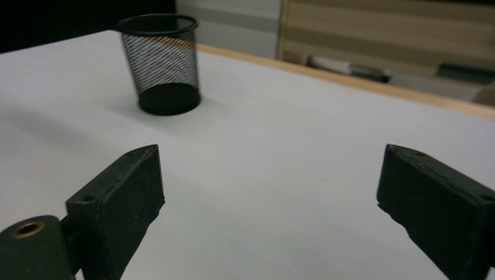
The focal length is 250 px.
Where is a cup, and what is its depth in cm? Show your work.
Location: (162, 64)
Opposite edges: (129, 65), (196, 63)
Apparent size = √((196 − 129)² + (65 − 63)²) = 67 px
True size ≈ 7.5 cm
Distance = focal length × true size / apparent size = 250 × 7.5 / 67 = 28.0 cm
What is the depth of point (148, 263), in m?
0.164
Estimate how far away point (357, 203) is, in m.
0.209
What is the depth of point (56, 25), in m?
0.805
